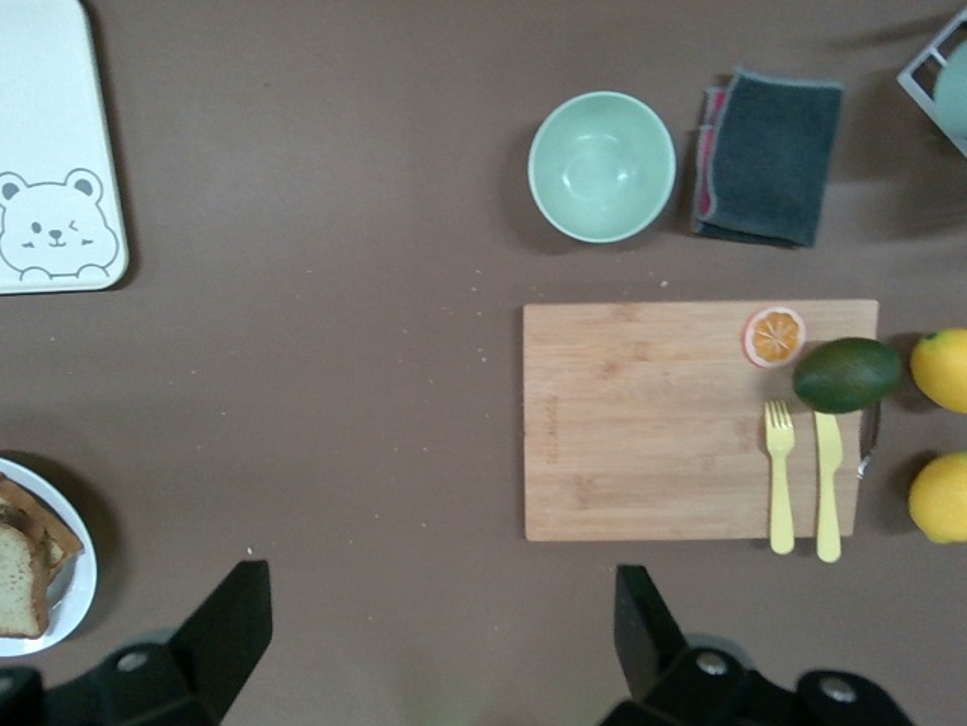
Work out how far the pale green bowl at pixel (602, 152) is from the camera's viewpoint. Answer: 0.512 m
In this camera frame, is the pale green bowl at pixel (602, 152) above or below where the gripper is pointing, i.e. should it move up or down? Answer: Up
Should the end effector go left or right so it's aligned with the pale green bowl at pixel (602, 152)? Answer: Right
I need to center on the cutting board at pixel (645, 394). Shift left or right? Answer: Right
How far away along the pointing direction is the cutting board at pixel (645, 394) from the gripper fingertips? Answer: 0.393 m
